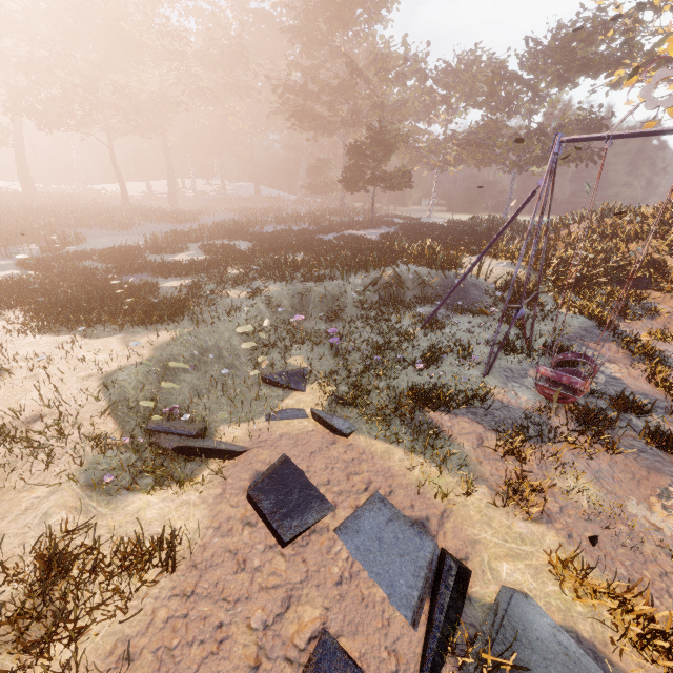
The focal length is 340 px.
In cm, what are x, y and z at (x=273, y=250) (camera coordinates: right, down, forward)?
(-419, -573, 2252)

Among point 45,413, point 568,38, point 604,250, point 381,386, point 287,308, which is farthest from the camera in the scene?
point 568,38

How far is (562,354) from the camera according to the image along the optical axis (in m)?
9.52

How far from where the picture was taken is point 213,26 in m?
63.9

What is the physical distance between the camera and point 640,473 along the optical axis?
694cm

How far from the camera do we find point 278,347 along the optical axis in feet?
38.5

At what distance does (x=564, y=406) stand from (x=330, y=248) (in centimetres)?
1756

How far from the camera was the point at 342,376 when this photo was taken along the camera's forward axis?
32.7 ft

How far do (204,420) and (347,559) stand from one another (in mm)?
4523

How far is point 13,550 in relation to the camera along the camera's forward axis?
500 cm

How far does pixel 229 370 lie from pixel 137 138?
77.7 meters

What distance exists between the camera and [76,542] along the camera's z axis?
5344mm

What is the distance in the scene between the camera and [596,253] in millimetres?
17578

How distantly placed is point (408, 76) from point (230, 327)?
4489 centimetres

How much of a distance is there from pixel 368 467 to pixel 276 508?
1.97 m

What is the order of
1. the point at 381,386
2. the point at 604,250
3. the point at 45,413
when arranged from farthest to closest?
the point at 604,250, the point at 381,386, the point at 45,413

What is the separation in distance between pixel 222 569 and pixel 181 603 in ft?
2.01

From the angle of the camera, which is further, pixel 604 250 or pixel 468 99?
pixel 468 99

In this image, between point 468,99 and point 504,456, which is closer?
point 504,456

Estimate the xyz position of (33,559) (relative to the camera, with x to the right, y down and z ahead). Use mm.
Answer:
(-4335, 3193, 4809)

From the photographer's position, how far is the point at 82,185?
2876 inches

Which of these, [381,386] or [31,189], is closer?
[381,386]

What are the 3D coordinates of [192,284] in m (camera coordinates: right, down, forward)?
(-6.51, -2.36, 15.27)
